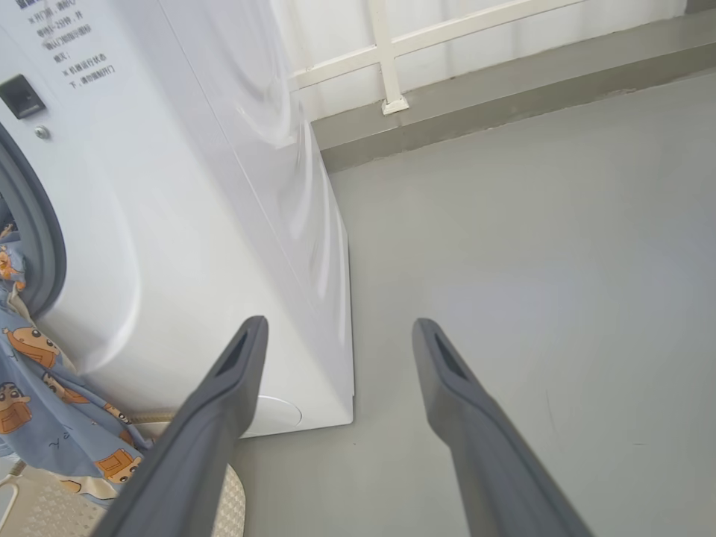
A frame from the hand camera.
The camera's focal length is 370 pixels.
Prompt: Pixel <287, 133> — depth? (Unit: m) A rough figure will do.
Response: That's 0.40 meters.

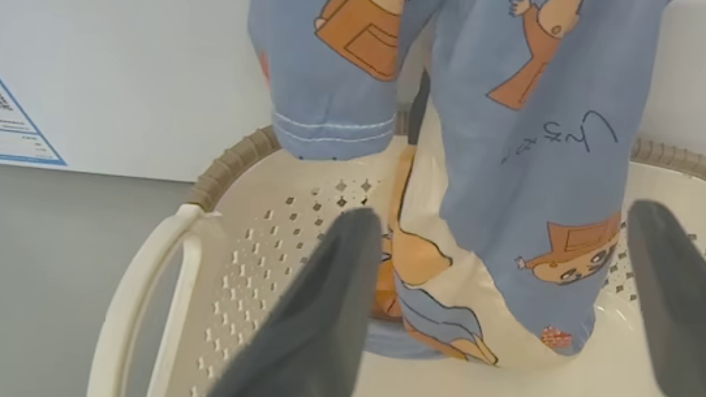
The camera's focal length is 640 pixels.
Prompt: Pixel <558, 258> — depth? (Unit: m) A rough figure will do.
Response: That's 0.28 meters.

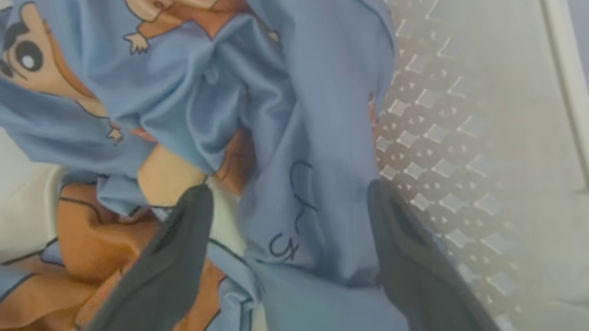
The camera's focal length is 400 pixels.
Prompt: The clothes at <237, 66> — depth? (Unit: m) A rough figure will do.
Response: That's 0.11 meters.

